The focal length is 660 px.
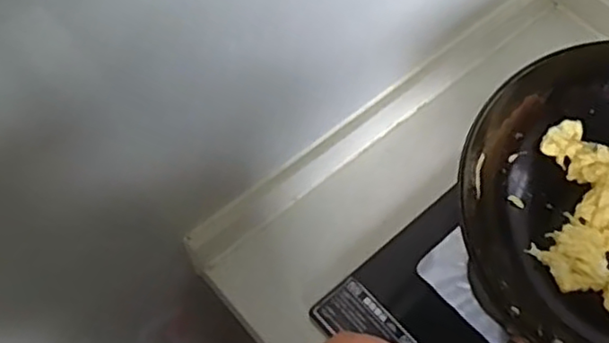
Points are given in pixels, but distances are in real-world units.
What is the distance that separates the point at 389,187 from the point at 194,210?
10.22 inches

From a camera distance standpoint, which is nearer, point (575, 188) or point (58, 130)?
point (58, 130)

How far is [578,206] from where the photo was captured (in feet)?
2.165

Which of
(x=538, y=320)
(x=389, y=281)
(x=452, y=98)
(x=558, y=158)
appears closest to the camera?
(x=538, y=320)

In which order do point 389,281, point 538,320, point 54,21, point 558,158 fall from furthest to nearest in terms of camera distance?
point 389,281, point 558,158, point 538,320, point 54,21

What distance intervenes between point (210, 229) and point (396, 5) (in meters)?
0.316

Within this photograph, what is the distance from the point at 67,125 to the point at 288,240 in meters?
0.350

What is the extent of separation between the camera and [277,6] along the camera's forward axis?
0.563 metres

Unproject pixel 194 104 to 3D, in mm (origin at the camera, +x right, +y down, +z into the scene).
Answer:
(-92, -57, 578)

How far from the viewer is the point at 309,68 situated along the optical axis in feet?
2.207

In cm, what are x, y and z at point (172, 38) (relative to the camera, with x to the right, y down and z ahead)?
(-9.5, -9.7, 49.6)

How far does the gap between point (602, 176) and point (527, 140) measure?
0.088m

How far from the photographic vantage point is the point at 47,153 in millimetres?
494

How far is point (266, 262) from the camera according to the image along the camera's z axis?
762mm

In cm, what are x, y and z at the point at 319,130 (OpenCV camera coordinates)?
(1.9, -4.7, 76.9)

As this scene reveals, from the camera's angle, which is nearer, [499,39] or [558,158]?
[558,158]

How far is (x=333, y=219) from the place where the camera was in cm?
80.7

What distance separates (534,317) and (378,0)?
34.6 cm

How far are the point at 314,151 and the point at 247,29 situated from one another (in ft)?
0.840

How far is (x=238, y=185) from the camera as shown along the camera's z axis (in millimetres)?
730

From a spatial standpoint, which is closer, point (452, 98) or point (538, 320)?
point (538, 320)

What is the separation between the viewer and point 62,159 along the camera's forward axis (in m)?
0.507

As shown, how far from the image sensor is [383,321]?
0.705m
